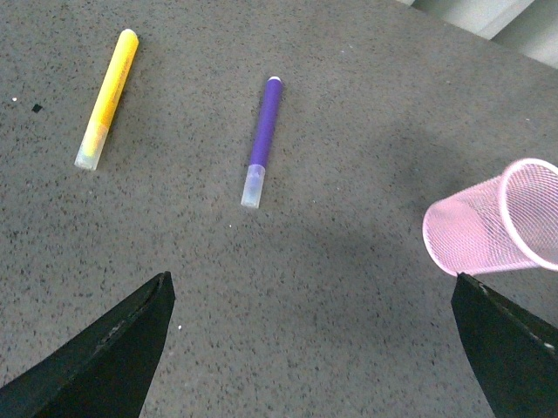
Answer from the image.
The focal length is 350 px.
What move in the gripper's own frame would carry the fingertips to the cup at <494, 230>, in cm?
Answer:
15.3 centimeters to the right, 7.0 centimeters down, 14.0 centimeters forward
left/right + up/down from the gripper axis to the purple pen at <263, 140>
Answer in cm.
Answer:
2.2 centimeters to the left, 2.8 centimeters down
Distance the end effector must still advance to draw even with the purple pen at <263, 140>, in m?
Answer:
0.223 meters
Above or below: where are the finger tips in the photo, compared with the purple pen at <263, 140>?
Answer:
below
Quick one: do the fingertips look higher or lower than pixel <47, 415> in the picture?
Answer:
higher
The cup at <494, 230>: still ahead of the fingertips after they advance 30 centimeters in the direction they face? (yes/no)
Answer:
no
